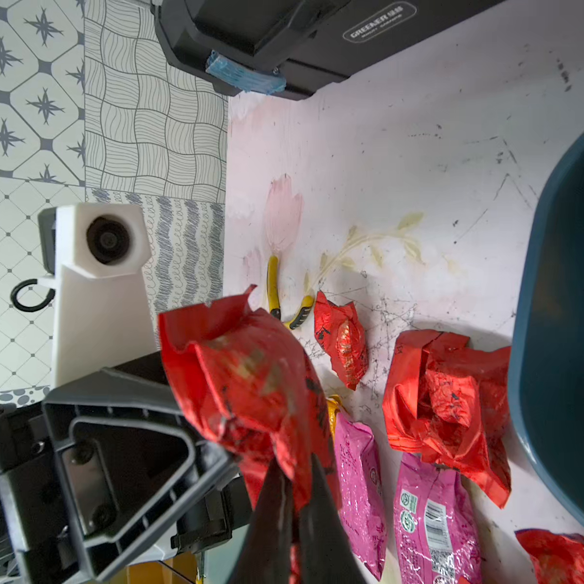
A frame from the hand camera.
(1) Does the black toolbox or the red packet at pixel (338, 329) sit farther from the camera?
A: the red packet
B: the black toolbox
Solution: A
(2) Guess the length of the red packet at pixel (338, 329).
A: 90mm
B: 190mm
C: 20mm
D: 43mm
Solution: A
